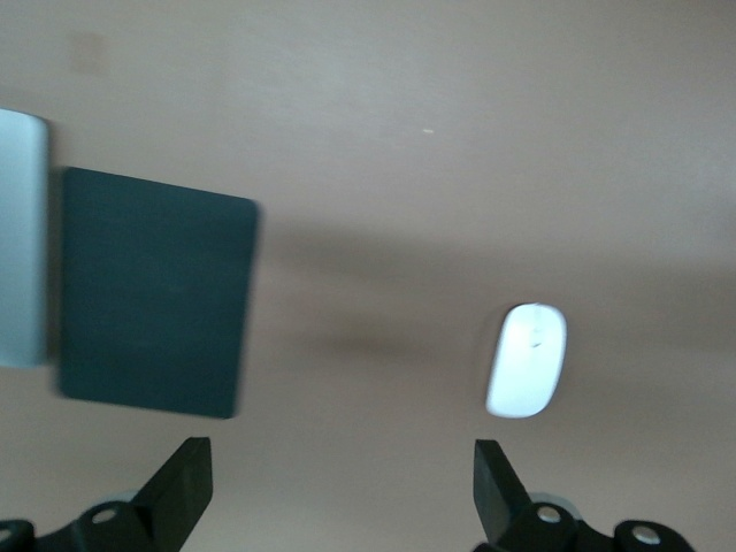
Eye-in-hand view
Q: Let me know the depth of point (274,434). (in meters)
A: The camera is 0.425 m from point (274,434).
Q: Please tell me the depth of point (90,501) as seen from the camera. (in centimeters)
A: 43.3 cm from the camera.
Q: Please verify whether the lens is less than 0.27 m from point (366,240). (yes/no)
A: no
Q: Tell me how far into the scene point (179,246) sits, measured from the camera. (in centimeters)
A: Somewhere near 37.3 cm.
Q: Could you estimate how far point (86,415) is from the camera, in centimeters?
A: About 40.8 cm.
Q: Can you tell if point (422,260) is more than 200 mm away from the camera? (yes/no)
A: yes
